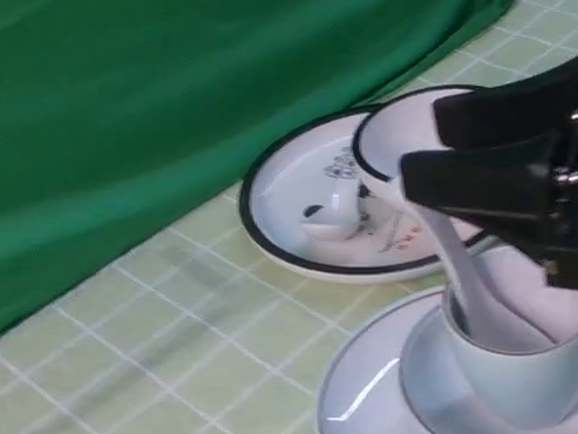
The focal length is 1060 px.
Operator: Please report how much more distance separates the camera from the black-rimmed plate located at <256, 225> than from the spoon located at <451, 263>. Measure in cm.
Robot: 19.7 cm
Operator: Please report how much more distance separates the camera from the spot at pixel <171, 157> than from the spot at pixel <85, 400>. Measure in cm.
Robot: 12.1 cm
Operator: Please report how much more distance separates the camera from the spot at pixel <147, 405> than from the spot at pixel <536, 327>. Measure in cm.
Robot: 9.8 cm
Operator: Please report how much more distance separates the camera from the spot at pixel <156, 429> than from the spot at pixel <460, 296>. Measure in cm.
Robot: 9.4 cm
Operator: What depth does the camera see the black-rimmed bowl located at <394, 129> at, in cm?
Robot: 68.4 cm
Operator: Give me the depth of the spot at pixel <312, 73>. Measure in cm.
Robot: 78.7 cm
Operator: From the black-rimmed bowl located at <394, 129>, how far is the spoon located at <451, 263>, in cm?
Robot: 21.7 cm
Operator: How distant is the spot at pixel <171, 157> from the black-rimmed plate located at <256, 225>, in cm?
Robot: 9.2 cm
